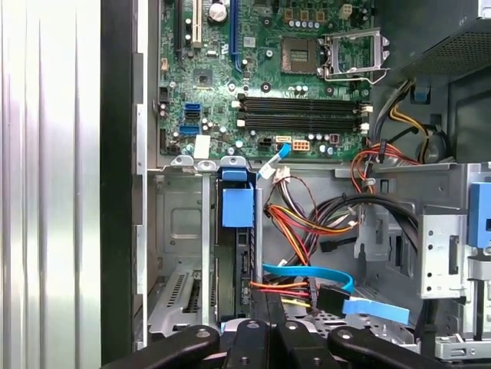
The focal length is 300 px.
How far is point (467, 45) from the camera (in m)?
0.263
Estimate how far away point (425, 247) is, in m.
0.215
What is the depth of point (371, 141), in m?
0.355
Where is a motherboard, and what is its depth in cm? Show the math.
Pixel: (246, 64)
Edge pixels: (159, 76), (366, 81)
Span in the image = sqrt((366 - 159)**2 + (81 - 76)**2) = 207 px
True span ~ 23.9 cm
Depth = focal length * true span / span in the image = 300 * 23.9 / 207 = 34.6 cm
